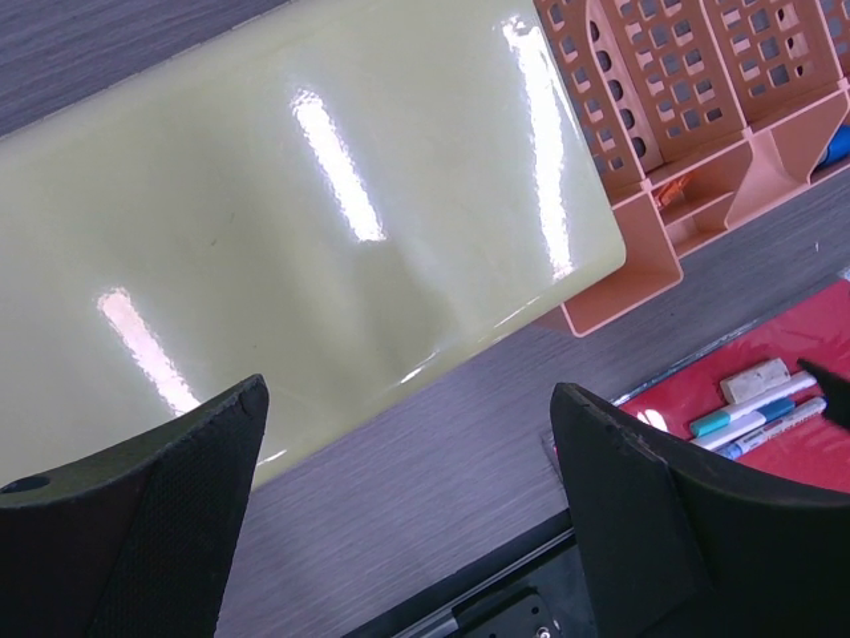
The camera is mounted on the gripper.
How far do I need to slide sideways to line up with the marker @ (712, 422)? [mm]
right: 235 mm
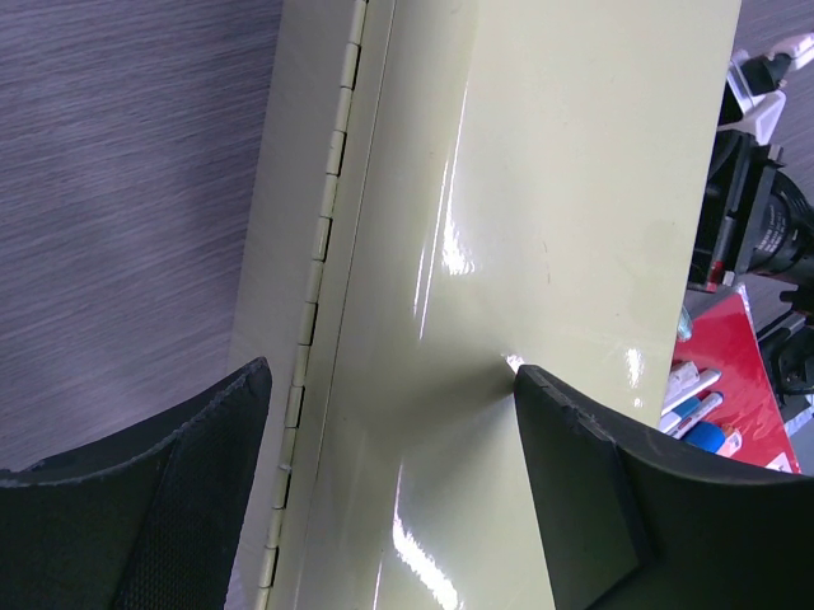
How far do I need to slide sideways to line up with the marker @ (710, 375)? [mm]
right: 289 mm
